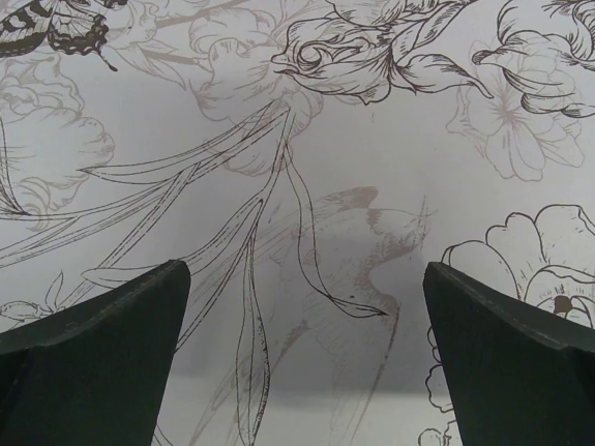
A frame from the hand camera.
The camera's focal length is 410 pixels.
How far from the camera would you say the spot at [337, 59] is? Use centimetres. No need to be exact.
18 centimetres.
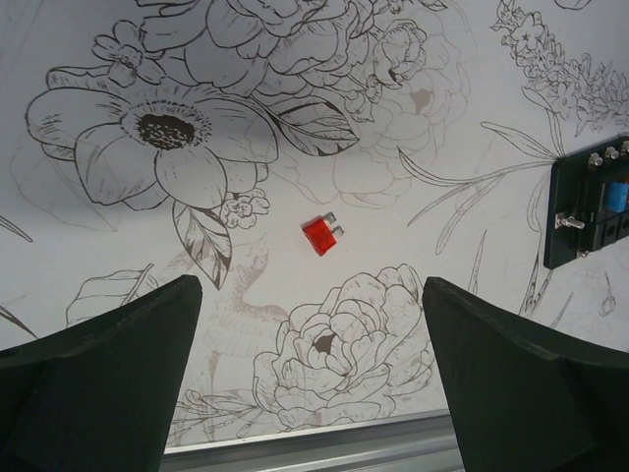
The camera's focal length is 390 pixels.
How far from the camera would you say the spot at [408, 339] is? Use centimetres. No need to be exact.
27 centimetres.
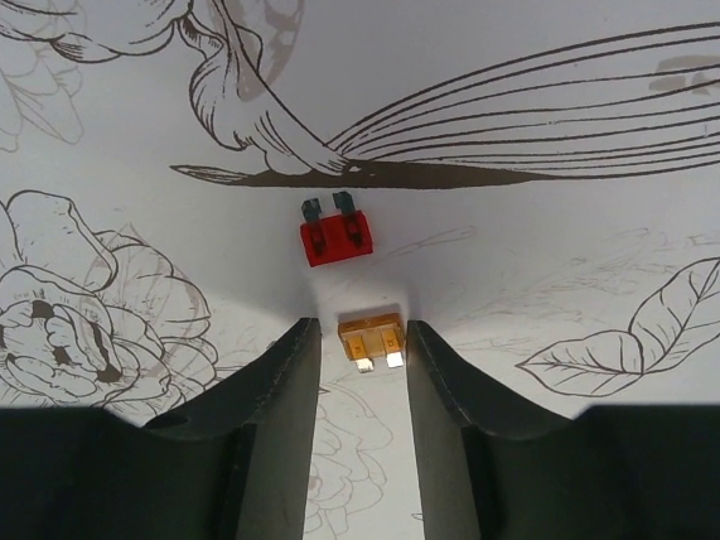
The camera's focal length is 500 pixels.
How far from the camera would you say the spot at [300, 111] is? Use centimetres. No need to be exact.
13 centimetres.
